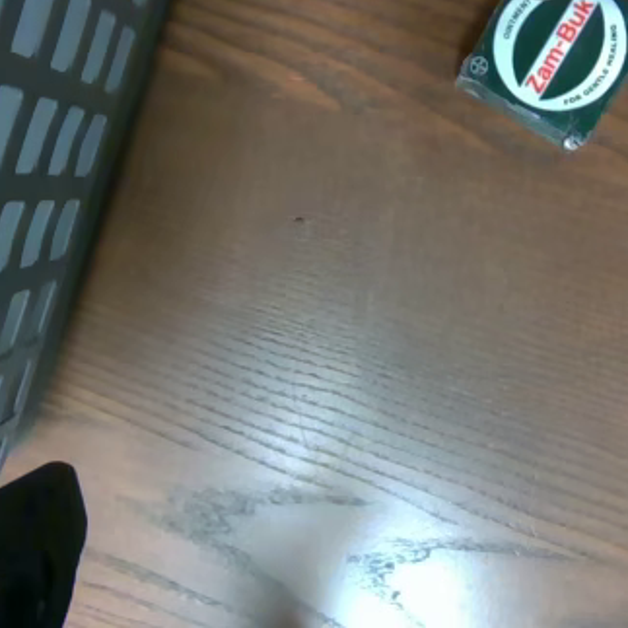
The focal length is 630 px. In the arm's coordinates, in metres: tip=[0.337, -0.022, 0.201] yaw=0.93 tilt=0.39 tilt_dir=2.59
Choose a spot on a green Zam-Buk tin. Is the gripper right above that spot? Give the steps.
Green Zam-Buk tin: pixel (566, 34)
Going straight down, the gripper lands at: (397, 321)
Gap right in the picture ≈ 0.069 m
Gap up in the picture ≈ 0.126 m
Picture right, in the arm's axes = (cos(yaw), sin(yaw)) = (cos(0.93), sin(0.93)) = (0.598, 0.802)
Picture up, in the arm's axes = (-sin(yaw), cos(yaw)) = (-0.802, 0.598)
Move = gap right * picture right + gap up * picture up = 0.069 * (0.598, 0.802) + 0.126 * (-0.802, 0.598) = (-0.060, 0.131) m
Goal = tip + move = (0.337, -0.022) + (-0.060, 0.131) = (0.277, 0.109) m
Distance to move = sqrt((-0.060)^2 + 0.131^2) = 0.144 m
Lined up (within 0.02 m)? 0.144 >= 0.02, so no
